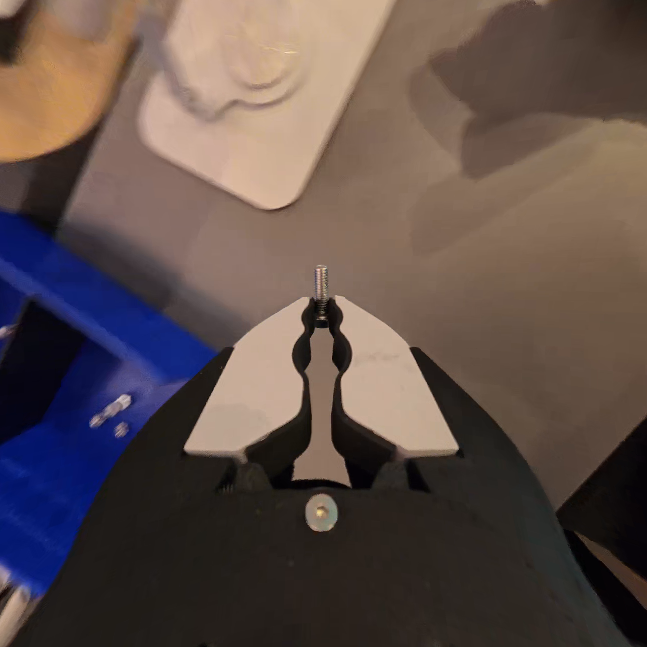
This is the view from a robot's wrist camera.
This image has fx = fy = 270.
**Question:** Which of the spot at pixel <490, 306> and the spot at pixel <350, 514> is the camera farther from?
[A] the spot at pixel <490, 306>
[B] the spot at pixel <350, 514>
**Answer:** A

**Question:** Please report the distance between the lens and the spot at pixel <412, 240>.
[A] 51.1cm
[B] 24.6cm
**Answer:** B

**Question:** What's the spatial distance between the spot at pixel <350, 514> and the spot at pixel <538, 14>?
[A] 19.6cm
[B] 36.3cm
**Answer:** B

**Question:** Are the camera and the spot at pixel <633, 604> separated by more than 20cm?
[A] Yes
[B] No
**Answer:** A

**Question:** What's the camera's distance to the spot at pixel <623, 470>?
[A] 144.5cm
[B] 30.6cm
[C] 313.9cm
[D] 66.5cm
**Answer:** B

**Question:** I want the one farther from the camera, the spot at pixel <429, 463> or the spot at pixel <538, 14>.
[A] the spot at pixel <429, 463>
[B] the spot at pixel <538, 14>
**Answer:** B

